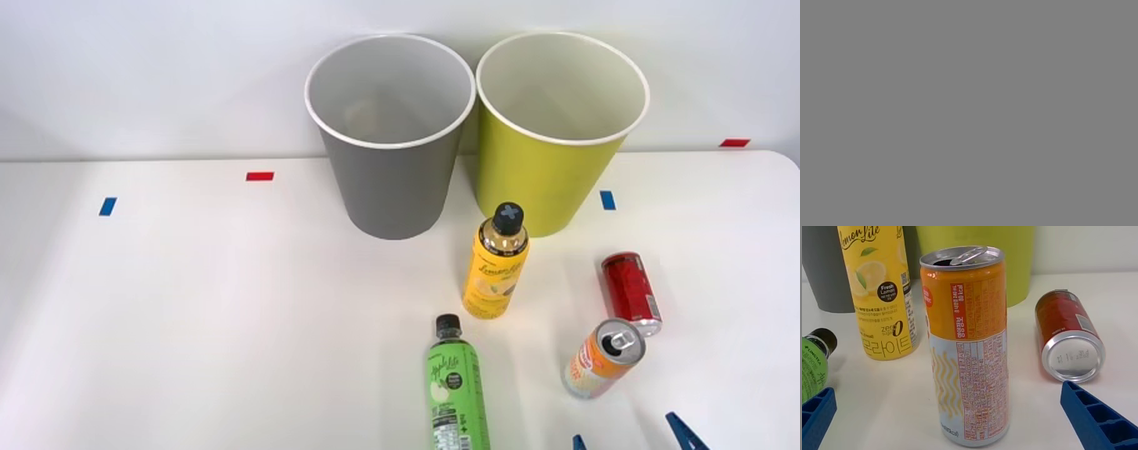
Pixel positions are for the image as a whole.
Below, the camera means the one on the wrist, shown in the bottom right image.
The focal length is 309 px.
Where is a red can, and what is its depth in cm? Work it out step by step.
Position in the image: (1070, 335)
Endpoints: (1038, 341), (1097, 333)
Size in pixels = sqrt((1097 - 1038)^2 + (341 - 333)^2) = 60 px
Actual size ≈ 5.1 cm
Depth = focal length * actual size / size in pixels = 309 * 5.1 / 60 = 26.3 cm
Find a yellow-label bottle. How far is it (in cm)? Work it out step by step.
Position in the image: (876, 263)
Endpoints: (844, 261), (905, 252)
Size in pixels = sqrt((905 - 844)^2 + (261 - 252)^2) = 62 px
Actual size ≈ 6.1 cm
Depth = focal length * actual size / size in pixels = 309 * 6.1 / 62 = 30.4 cm
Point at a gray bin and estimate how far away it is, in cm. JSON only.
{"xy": [810, 226], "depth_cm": 41.9}
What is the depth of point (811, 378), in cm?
25.4
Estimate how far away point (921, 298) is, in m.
0.513
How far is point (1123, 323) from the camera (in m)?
0.366
